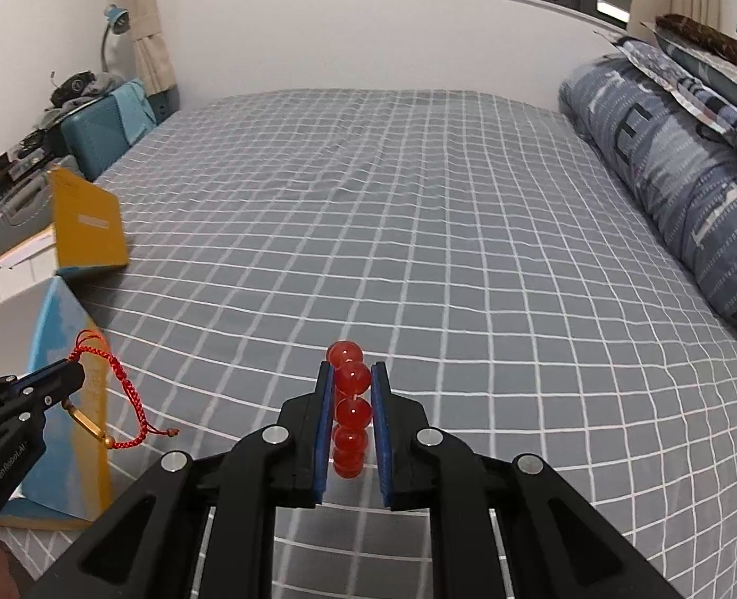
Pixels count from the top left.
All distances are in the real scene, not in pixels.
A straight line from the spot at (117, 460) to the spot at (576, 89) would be 126 cm long.
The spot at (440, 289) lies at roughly 38 cm from the camera.
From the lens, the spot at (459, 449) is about 7 cm away.
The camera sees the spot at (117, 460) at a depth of 22 cm.
